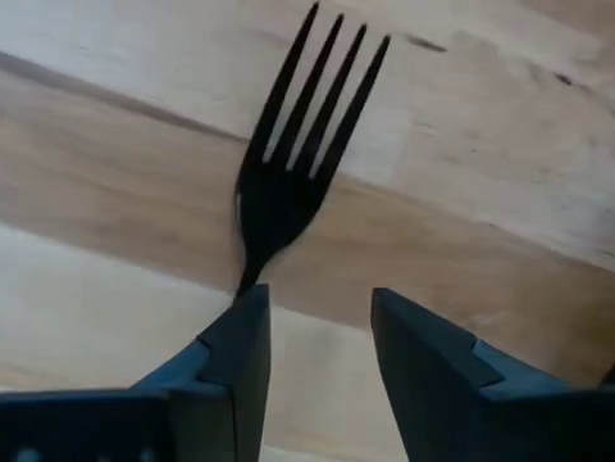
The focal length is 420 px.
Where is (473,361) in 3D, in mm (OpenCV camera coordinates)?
(27, 21, 67)

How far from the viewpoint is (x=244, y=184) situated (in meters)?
0.114

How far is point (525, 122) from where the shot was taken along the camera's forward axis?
4.57 inches

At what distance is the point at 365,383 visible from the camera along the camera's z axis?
0.466 ft

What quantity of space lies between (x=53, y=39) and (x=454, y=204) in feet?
0.372

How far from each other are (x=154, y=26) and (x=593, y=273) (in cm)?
14.8

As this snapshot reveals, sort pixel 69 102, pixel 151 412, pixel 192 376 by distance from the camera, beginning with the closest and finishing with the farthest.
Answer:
pixel 151 412, pixel 192 376, pixel 69 102

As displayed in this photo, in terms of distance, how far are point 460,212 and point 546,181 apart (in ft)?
0.085

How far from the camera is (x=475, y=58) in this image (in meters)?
0.109

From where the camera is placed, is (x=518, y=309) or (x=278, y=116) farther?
(x=518, y=309)

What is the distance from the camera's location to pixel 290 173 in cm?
11.4

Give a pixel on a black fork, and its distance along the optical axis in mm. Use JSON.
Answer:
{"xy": [310, 143], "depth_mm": 112}

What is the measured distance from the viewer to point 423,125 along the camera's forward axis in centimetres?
11.3

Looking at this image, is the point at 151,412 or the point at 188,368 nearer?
the point at 151,412

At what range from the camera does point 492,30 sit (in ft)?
0.350

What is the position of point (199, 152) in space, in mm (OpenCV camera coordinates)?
(-29, -21, 110)

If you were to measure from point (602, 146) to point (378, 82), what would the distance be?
0.068 meters

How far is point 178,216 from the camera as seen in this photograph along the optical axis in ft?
0.379
